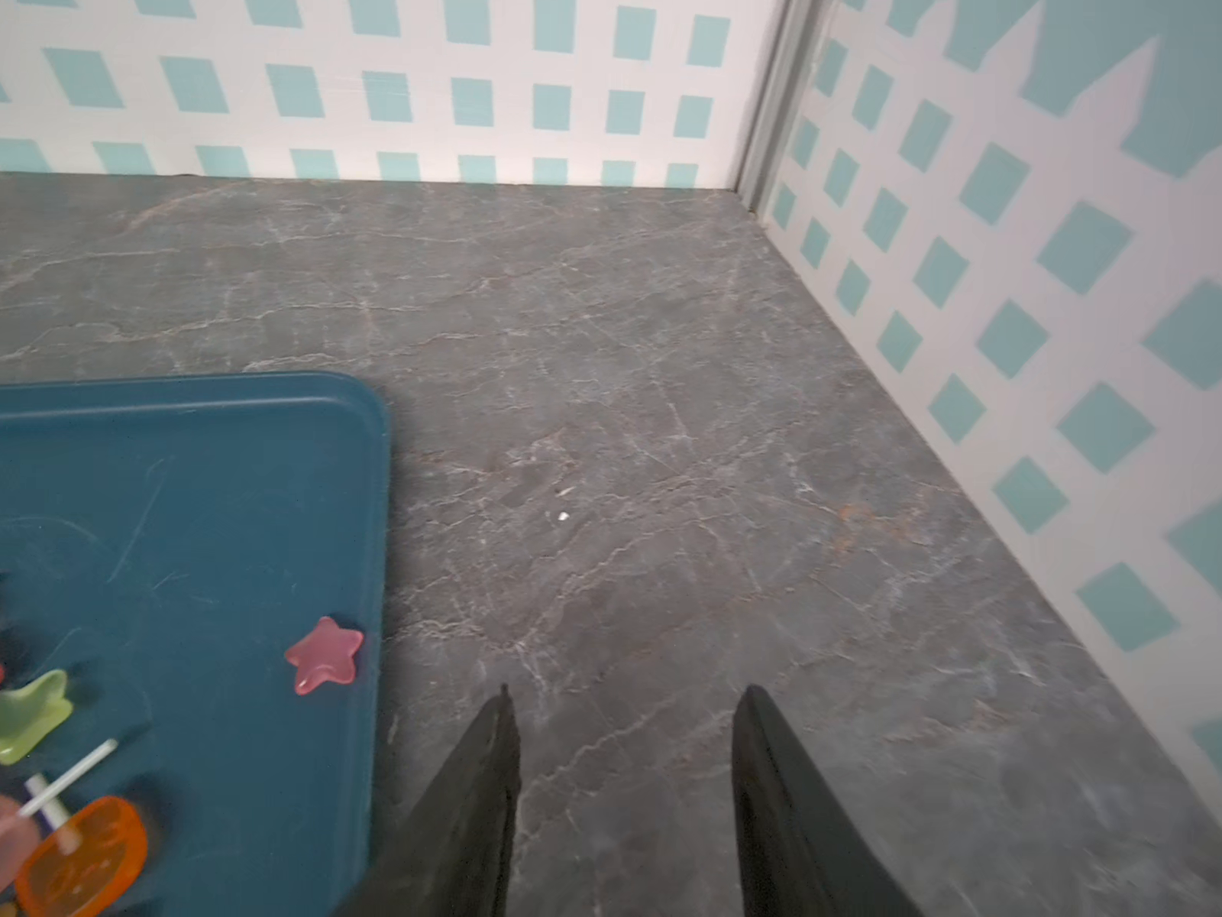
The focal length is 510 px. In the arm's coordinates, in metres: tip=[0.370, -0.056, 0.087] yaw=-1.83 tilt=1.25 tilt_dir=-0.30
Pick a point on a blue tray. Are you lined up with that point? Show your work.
Blue tray: at (169, 513)
Going straight down, the gripper lands at: (590, 828)
Offset right in the image ≈ -0.161 m
Offset up in the image ≈ 0.084 m
Image right, in the arm's axes = (cos(yaw), sin(yaw)) = (cos(-1.83), sin(-1.83)) = (-0.256, -0.967)
Image up, in the arm's axes = (-sin(yaw), cos(yaw)) = (0.967, -0.256)
Move = offset right * image right + offset up * image up = -0.161 * (-0.256, -0.967) + 0.084 * (0.967, -0.256) = (0.122, 0.134) m
New position = tip + move = (0.370, -0.056) + (0.122, 0.134) = (0.492, 0.078) m
Distance to move = sqrt(0.122^2 + 0.134^2) = 0.181 m
Lined up (within 0.02 m)? 0.181 >= 0.02, so no
